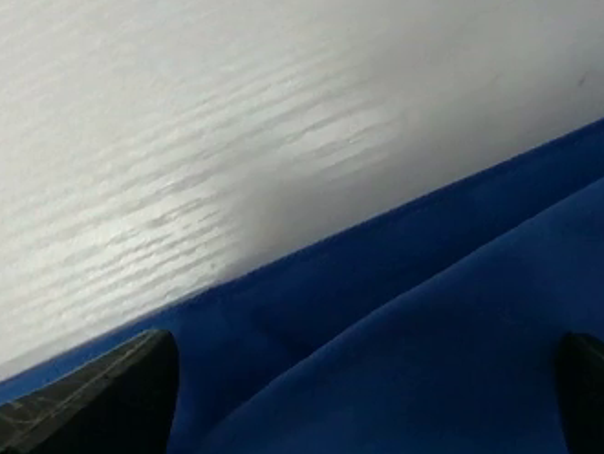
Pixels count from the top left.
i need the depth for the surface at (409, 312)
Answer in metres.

0.144m.

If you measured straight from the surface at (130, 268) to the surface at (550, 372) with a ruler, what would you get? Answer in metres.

0.095m.

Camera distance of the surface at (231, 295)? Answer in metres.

0.160m.

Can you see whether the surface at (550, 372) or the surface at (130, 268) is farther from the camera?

The surface at (130, 268).

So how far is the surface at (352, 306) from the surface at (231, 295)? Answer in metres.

0.027m.

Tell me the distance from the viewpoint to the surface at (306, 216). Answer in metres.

0.159m.

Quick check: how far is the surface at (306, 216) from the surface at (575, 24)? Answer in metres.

0.069m.

